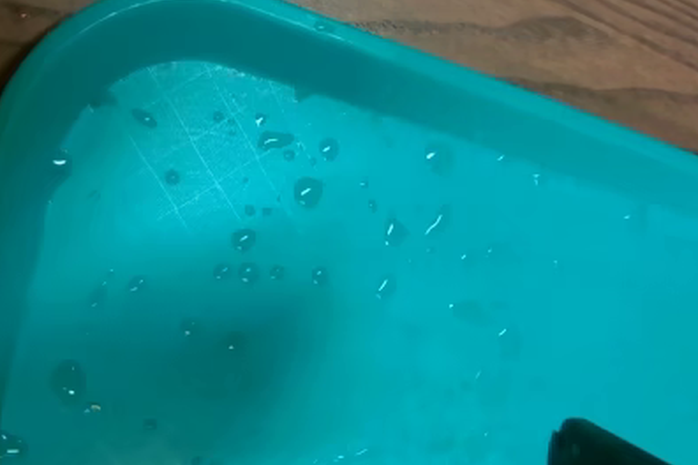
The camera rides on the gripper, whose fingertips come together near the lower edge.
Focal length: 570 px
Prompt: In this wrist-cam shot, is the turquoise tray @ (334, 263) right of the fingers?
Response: Yes.

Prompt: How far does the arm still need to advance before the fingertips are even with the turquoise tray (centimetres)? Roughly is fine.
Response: 8 centimeters.

